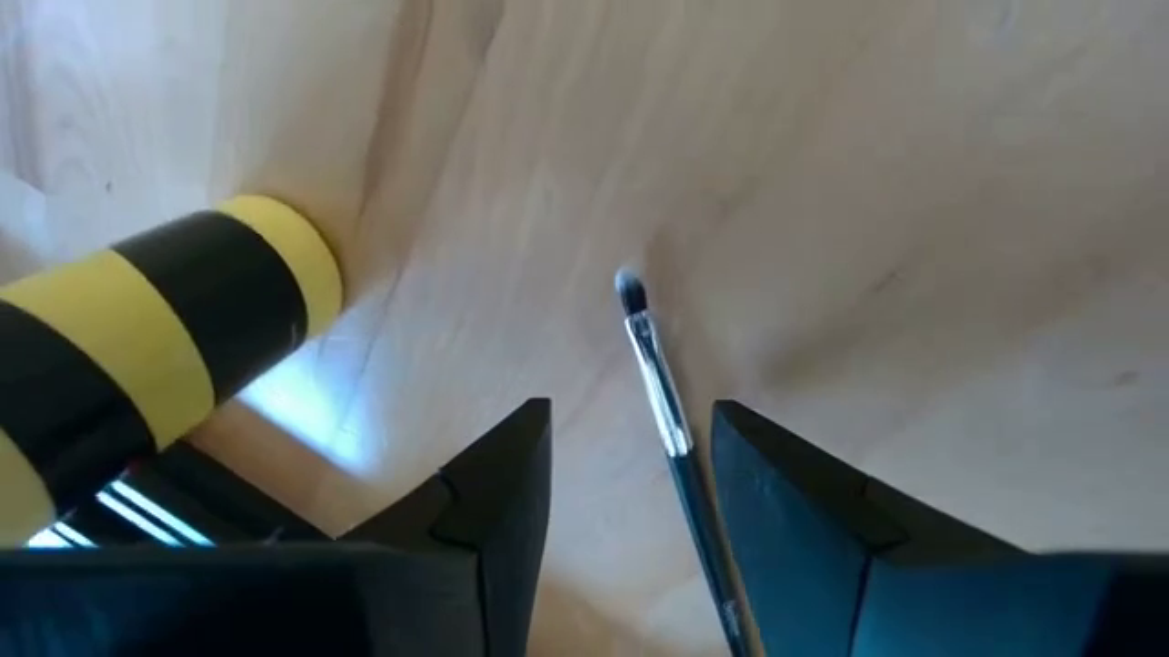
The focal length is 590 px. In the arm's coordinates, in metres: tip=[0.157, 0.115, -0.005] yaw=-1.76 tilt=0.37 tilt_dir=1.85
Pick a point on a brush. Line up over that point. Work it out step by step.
Brush: pixel (658, 391)
Where the gripper would land: (648, 401)
Offset right in the picture ≈ 0.001 m
Offset up in the picture ≈ 0.003 m
Picture right, in the arm's axes = (cos(yaw), sin(yaw)) = (cos(-1.76), sin(-1.76)) = (-0.188, -0.982)
Picture up, in the arm's axes = (-sin(yaw), cos(yaw)) = (0.982, -0.188)
Move = offset right × picture right + offset up × picture up = 0.001 × (-0.188, -0.982) + 0.003 × (0.982, -0.188) = (0.003, -0.002) m
New position = tip + move = (0.157, 0.115) + (0.003, -0.002) = (0.160, 0.113) m
Distance to move = √(0.003² + (-0.002)²) = 0.004 m
Lined up before the move (within 0.02 m)? 0.004 < 0.02, so yes
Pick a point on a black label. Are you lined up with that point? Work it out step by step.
Black label: pixel (216, 296)
Where the gripper would land: (648, 401)
Offset right in the picture ≈ -0.074 m
Offset up in the picture ≈ 0.024 m
Picture right, in the arm's axes = (cos(yaw), sin(yaw)) = (cos(-1.76), sin(-1.76)) = (-0.188, -0.982)
Picture up, in the arm's axes = (-sin(yaw), cos(yaw)) = (0.982, -0.188)
Move = offset right × picture right + offset up × picture up = -0.074 × (-0.188, -0.982) + 0.024 × (0.982, -0.188) = (0.037, 0.068) m
New position = tip + move = (0.157, 0.115) + (0.037, 0.068) = (0.194, 0.183) m
Distance to move = √(0.037² + 0.068²) = 0.077 m
Lined up (within 0.02 m)? 0.077 ≥ 0.02, so no
